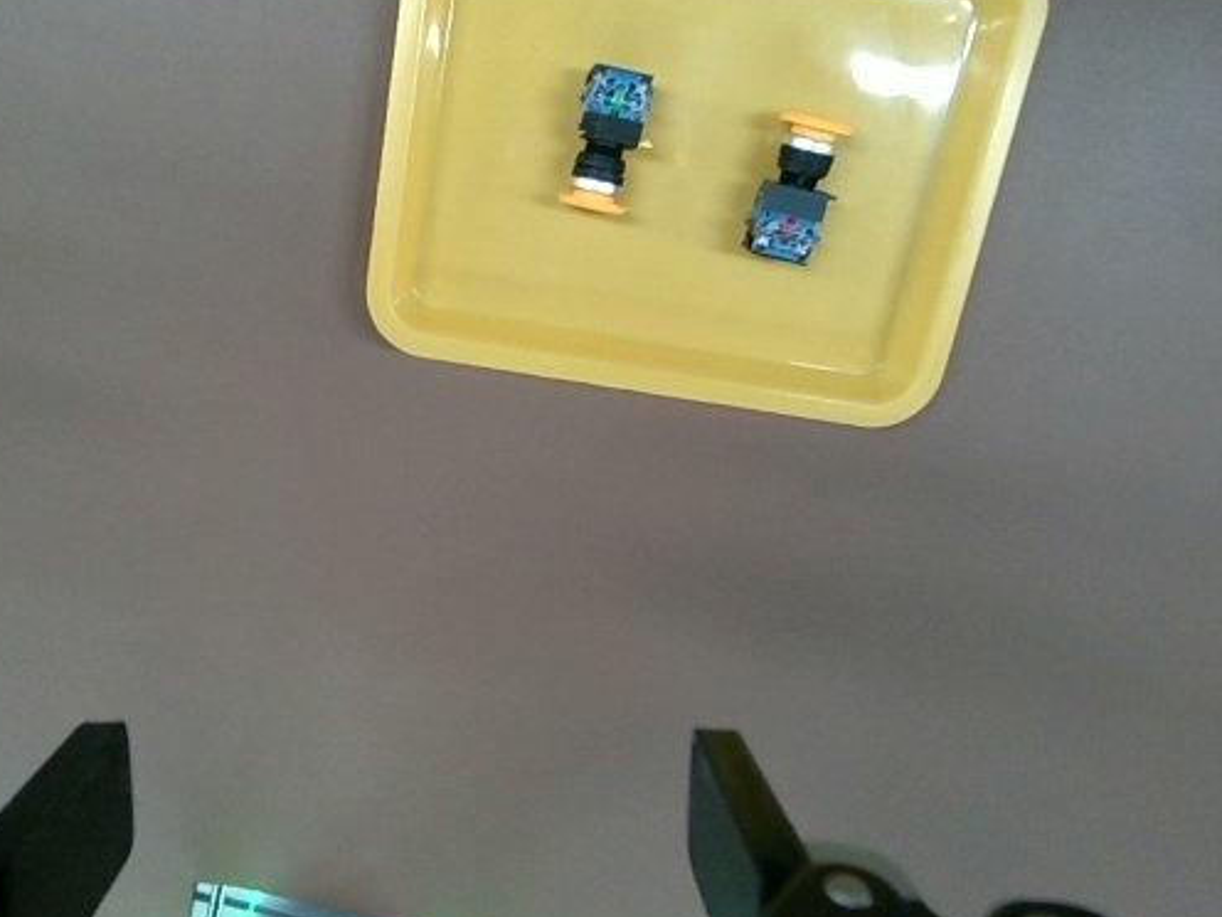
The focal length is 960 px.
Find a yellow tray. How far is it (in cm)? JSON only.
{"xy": [762, 6], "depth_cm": 51.9}
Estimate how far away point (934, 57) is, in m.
0.52
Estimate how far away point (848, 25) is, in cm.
51.9
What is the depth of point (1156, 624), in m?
0.60
